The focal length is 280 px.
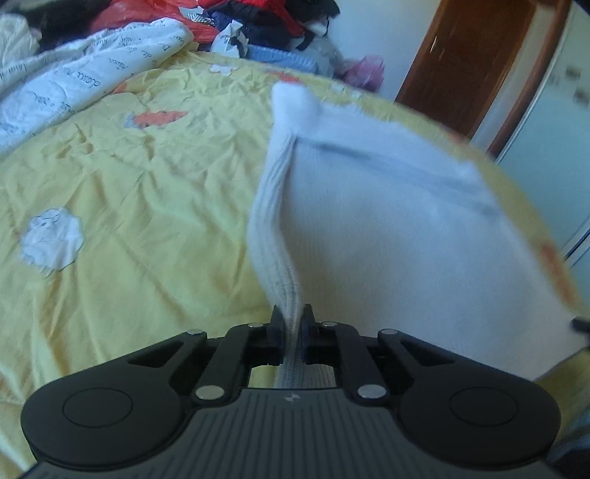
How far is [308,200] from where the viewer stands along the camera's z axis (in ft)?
0.863

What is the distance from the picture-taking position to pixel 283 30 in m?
1.293

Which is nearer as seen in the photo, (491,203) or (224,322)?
(224,322)

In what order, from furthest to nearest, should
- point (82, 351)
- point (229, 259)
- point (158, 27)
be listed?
point (158, 27)
point (229, 259)
point (82, 351)

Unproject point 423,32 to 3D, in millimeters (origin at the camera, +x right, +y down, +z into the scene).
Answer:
(1092, -1778, 1570)

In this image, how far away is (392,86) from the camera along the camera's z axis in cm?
200.3

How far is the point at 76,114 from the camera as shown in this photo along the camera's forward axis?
259mm

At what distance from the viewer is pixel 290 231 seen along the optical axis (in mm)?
229

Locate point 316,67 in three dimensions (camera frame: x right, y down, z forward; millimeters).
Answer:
(81, -601, 784)

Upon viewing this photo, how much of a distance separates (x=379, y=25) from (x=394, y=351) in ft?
8.127

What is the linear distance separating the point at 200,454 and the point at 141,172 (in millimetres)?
255

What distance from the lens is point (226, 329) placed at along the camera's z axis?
167 mm

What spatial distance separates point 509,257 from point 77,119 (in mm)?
661

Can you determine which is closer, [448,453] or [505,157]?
[448,453]

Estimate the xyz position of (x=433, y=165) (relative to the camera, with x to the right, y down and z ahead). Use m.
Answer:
(0.246, -0.142, 0.422)

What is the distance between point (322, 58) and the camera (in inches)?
59.98

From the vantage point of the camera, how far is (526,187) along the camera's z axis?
3.399 ft

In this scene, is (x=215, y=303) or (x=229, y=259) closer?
(x=215, y=303)

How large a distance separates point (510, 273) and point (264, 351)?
15.37 inches

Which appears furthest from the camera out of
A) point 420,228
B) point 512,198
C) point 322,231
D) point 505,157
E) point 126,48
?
point 505,157

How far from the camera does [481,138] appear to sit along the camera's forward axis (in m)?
2.020

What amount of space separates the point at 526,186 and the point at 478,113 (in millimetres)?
1421

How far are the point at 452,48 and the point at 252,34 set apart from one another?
5.585 ft
